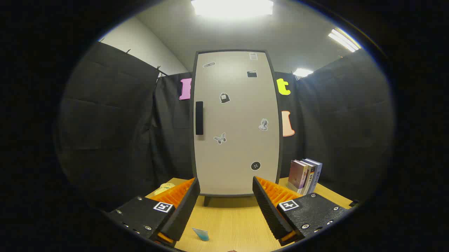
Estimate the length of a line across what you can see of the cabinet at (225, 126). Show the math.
Actual size ≈ 34.0 cm
Edges: (193, 128), (282, 123)
Size in the image = sqrt((282 - 193)^2 + (128 - 123)^2) = 89 px
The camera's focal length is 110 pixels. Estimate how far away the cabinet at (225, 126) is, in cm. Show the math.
Depth = focal length * actual size / size in the image = 110 * 34.0 / 89 = 42.0 cm
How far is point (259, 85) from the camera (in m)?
0.419
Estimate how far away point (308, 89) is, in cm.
97.0
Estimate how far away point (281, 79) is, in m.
1.224
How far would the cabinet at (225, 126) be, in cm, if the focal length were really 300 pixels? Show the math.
Depth = focal length * actual size / size in the image = 300 * 34.0 / 89 = 114.6 cm
